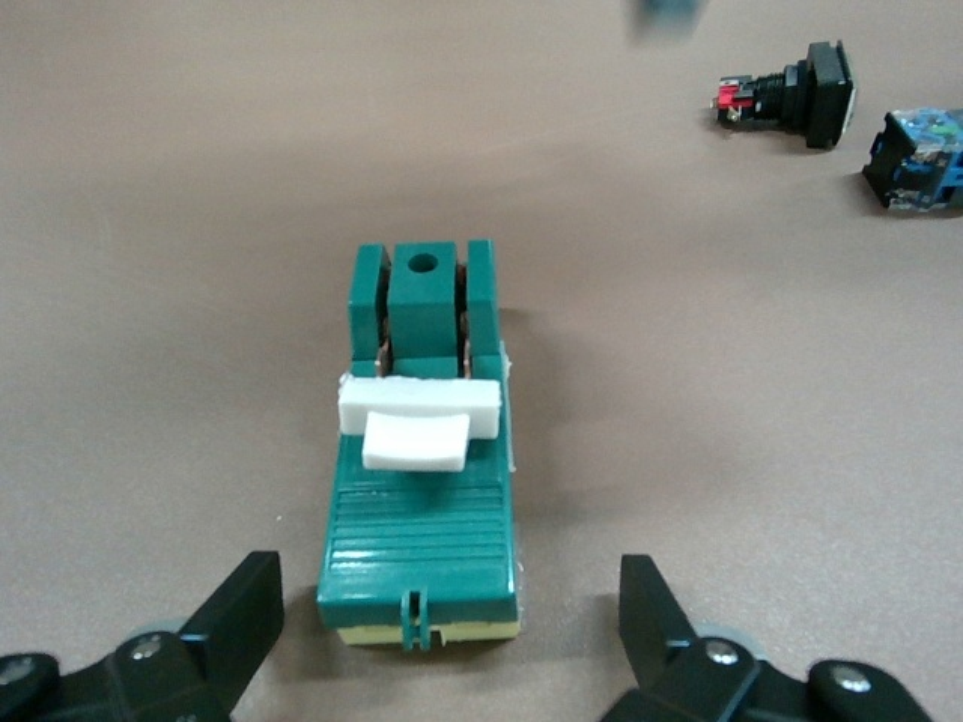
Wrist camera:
Operator: Planning a pinch grasp on the load switch located at 425,453: how wide is it?
A. 1.7 inches
B. 3.8 inches
C. 0.8 inches
Robot: A.
Operator: Compute the depth of the load switch located at 425,453 in camera coordinates.
A. 7.7 inches
B. 5.3 inches
C. 2.4 inches
D. 3.6 inches
Robot: B.
Operator: What's the end-to-end length of the load switch located at 425,453?
A. 8.5 inches
B. 4.3 inches
Robot: B.
